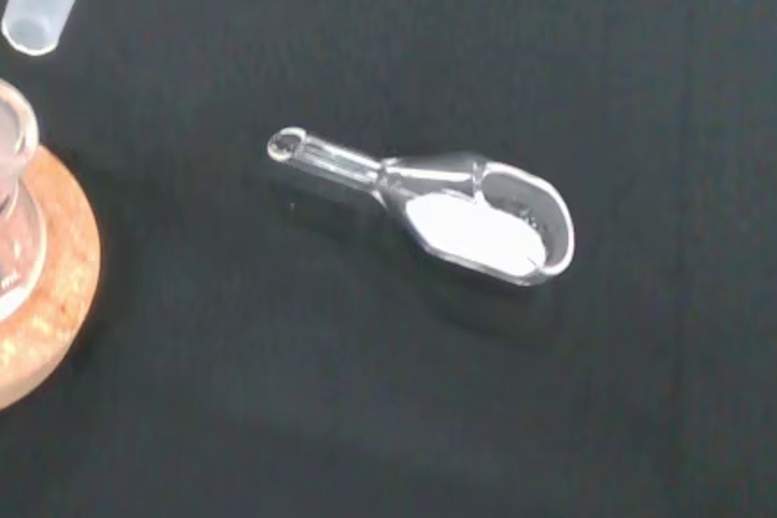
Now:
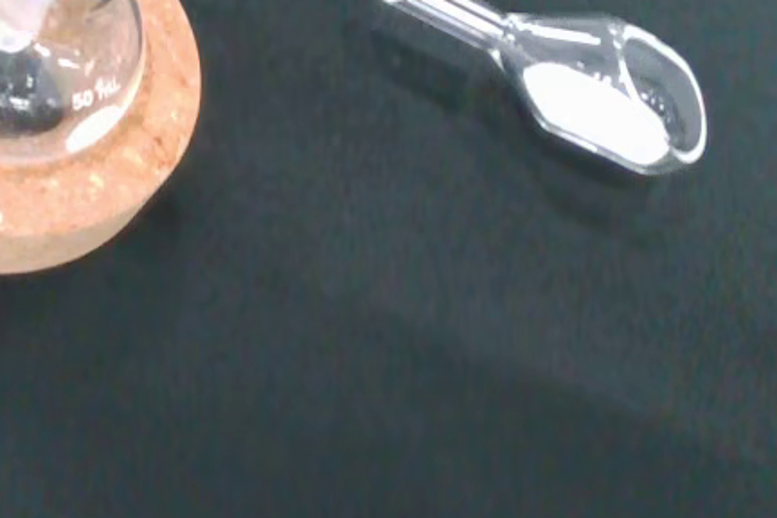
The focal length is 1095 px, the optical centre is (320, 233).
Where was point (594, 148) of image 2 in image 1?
[475, 266]
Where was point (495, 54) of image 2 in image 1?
[376, 194]
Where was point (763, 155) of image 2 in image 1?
[643, 254]
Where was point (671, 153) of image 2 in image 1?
[539, 268]
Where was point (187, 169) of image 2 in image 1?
[102, 320]
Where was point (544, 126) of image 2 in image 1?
[428, 251]
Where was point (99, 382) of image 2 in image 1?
[30, 508]
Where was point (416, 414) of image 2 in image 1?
[313, 514]
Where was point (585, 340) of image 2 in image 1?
[471, 436]
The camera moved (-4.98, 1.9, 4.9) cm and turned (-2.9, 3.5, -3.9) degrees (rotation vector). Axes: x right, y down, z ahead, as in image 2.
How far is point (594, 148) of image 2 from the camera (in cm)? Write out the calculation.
In image 1: (475, 266)
Lens distortion: small
Corrected for the turn = (475, 266) rotated by (2.9, -3.5, 3.9) degrees = (407, 219)
Shift in x = 407 - 594 = -187 px
Pixels from centre = 407 - 320 = 87 px
Depth = (focal length * move right - pixels from centre * move ahead) / shift = (1095 * (-4.98) - 87 * 4.9) / (-187) = (-5453.1 - 426.3) / (-187) = -5879.4 / (-187) = 31.4 cm
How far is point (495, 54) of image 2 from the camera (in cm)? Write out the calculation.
In image 1: (376, 194)
Lens distortion: small
Corrected for the turn = (376, 194) rotated by (2.9, -3.5, 3.9) degrees = (314, 140)
Shift in x = 314 - 495 = -181 px
Pixels from centre = 314 - 320 = -6 px
Depth = (focal length * move right - pixels from centre * move ahead) / shift = (1095 * (-4.98) - (-6) * 4.9) / (-181) = (-5453.1 - (-29.4)) / (-181) = -5423.7 / (-181) = 30.0 cm
